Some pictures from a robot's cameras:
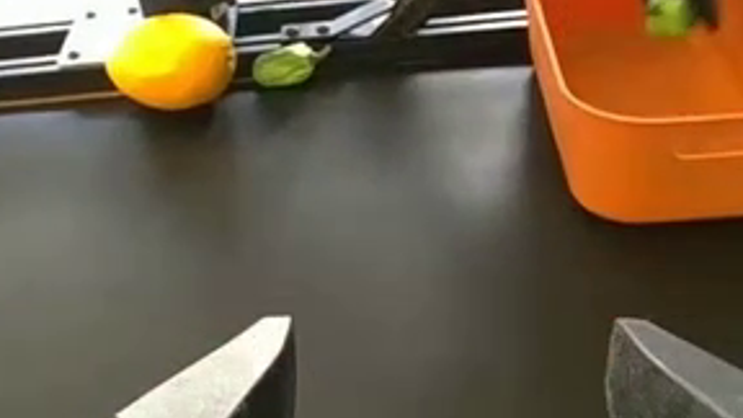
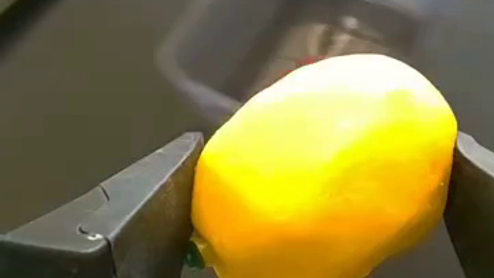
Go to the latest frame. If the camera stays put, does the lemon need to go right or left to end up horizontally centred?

left

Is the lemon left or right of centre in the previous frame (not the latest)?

left

